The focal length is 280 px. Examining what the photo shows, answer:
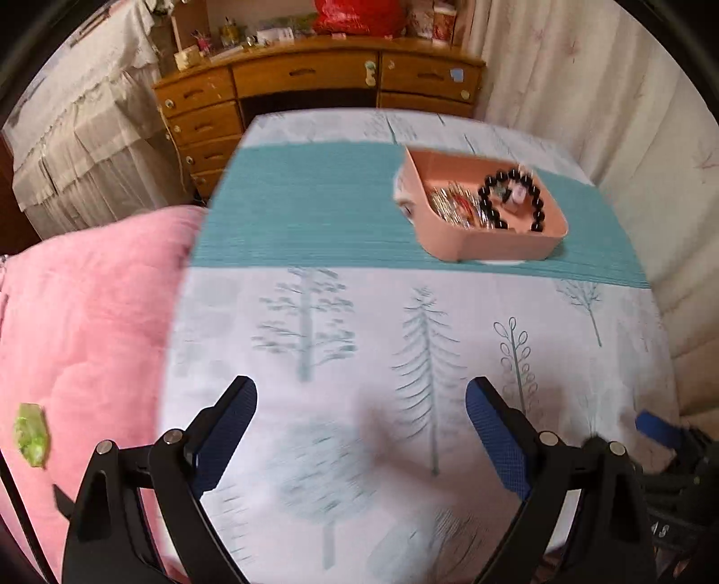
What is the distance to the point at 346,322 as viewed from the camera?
0.23 metres

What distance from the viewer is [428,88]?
682 millimetres

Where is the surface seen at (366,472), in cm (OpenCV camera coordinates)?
(0.6, 12.2, 17.5)

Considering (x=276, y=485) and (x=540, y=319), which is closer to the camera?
(x=276, y=485)

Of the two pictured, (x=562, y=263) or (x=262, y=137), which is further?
(x=262, y=137)

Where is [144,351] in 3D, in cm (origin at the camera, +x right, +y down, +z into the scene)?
(-35.4, 7.8, 35.5)

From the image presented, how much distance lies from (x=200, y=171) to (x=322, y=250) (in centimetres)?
108.0

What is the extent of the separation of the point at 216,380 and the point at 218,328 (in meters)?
0.05

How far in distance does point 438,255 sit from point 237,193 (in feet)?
0.82

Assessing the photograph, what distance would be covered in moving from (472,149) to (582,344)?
1.063ft

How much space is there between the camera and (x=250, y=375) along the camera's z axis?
206mm

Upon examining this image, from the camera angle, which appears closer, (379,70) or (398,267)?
(398,267)

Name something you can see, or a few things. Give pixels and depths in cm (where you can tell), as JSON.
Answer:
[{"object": "table", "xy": [360, 315], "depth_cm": 23.2}, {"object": "black bead bracelet", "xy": [537, 211]}, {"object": "curtain", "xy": [584, 90]}, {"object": "white disc", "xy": [503, 263], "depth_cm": 25.9}, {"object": "wooden desk", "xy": [315, 86], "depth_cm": 68.8}, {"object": "green scrap", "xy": [32, 434]}]

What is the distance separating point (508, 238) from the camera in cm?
22.6

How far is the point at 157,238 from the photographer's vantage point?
43.5 cm

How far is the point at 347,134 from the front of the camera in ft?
1.19

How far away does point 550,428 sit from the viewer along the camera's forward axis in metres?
0.18

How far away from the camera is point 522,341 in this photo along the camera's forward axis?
0.22 metres
